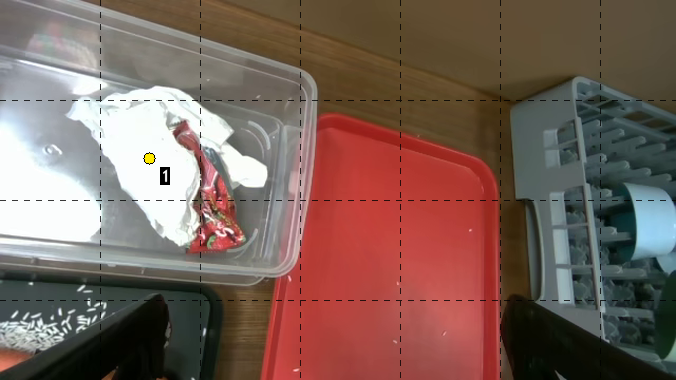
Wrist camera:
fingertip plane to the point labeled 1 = 21cm
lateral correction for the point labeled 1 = left
